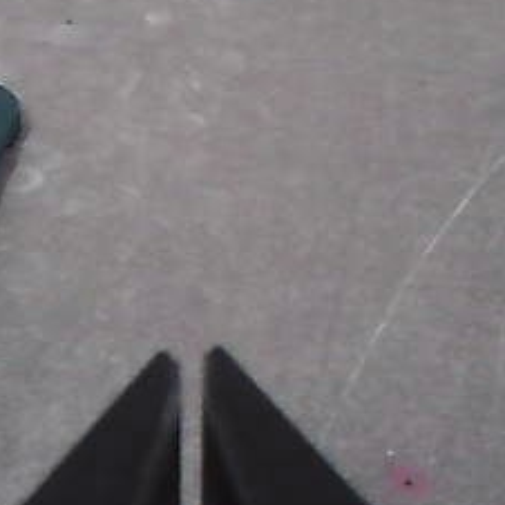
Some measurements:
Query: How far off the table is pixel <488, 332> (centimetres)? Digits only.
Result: 0.0
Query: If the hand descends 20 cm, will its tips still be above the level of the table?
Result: no
